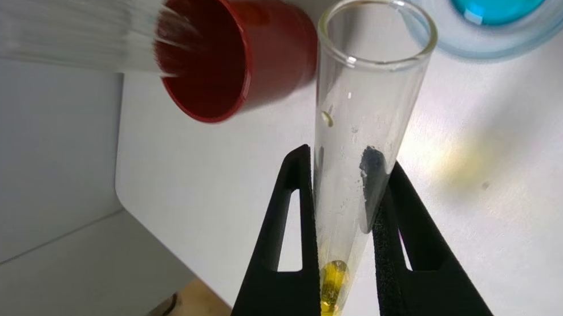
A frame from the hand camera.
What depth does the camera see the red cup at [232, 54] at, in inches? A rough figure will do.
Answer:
I'd estimate 11 in.
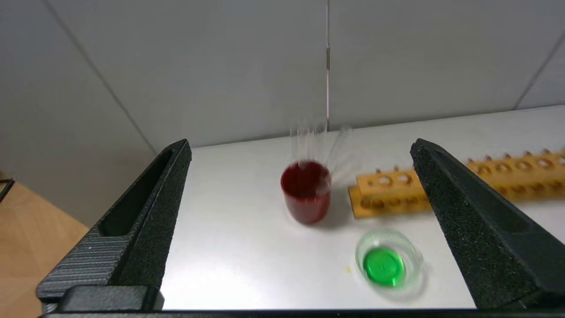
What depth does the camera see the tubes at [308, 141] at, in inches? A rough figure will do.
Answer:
I'd estimate 25 in.
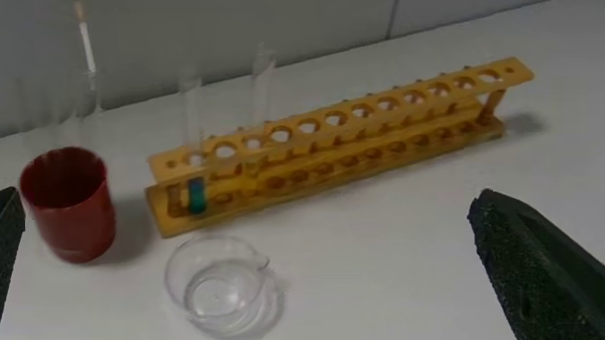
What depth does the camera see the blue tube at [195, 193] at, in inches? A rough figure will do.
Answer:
I'd estimate 22 in.
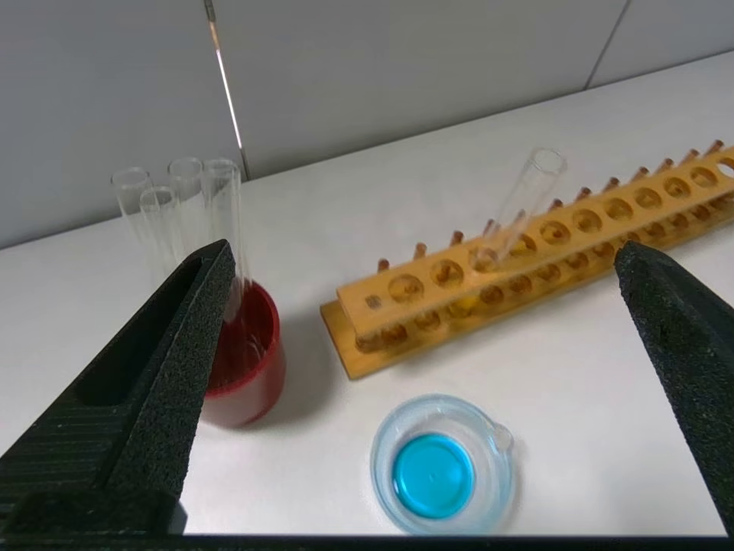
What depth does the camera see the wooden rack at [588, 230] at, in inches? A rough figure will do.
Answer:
I'd estimate 14 in.
